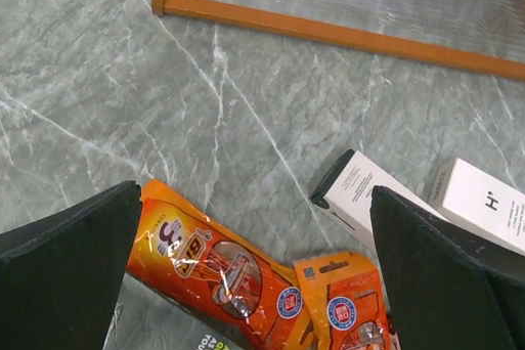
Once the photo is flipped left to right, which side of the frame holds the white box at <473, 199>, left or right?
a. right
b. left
b. left
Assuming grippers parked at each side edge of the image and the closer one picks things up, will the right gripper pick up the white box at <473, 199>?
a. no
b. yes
b. yes
